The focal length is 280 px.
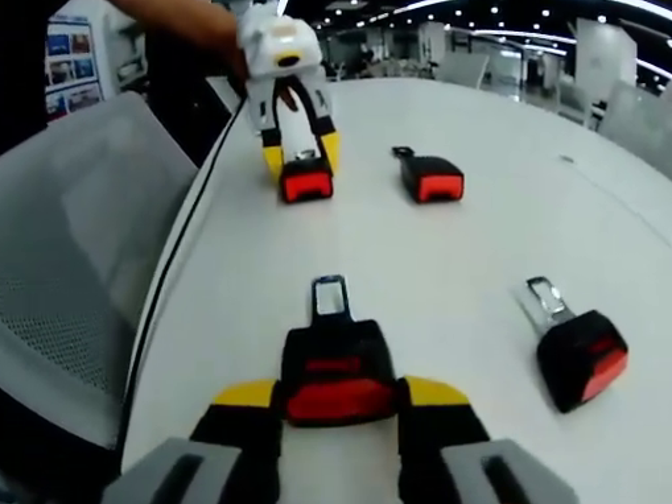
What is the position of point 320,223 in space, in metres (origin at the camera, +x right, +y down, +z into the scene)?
(-0.014, -0.025, 0.241)

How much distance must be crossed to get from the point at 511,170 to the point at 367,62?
5.83 meters

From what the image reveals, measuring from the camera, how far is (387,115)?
570 mm

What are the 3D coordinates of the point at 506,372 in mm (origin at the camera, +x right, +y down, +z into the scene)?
(91, 63, 118)

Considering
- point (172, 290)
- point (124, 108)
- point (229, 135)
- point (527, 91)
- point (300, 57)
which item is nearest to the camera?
point (172, 290)

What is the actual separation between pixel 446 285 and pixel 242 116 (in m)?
0.86

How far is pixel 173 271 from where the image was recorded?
21.0cm

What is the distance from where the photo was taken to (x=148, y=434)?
10.2 cm

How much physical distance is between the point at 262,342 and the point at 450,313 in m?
0.11

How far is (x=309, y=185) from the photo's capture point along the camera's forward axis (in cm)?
26.2

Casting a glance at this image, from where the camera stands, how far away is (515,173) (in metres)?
0.30

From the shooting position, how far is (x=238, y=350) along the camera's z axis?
0.483 feet

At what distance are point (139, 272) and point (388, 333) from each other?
235 millimetres

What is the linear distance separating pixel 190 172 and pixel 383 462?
0.46m

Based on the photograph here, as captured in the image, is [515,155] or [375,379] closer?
[375,379]

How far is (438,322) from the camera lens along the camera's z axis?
0.15m

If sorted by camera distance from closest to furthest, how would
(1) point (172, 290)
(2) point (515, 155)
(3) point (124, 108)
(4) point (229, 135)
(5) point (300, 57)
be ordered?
(1) point (172, 290) → (5) point (300, 57) → (3) point (124, 108) → (2) point (515, 155) → (4) point (229, 135)

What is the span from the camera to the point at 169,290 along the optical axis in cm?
19.1

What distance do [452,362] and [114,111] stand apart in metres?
0.45

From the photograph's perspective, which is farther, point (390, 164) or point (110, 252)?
point (390, 164)

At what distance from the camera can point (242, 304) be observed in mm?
176

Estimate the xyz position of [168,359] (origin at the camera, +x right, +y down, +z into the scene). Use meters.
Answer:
(-0.105, 0.067, 0.143)

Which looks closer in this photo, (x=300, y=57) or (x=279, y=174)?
(x=300, y=57)
